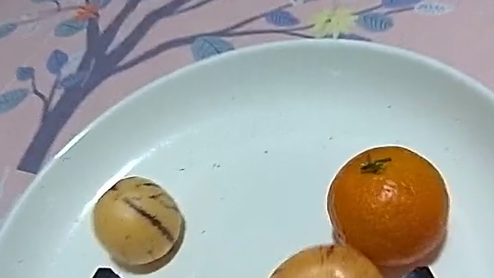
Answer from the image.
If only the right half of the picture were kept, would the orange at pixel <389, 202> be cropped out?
no
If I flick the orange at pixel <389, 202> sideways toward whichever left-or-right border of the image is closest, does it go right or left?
right
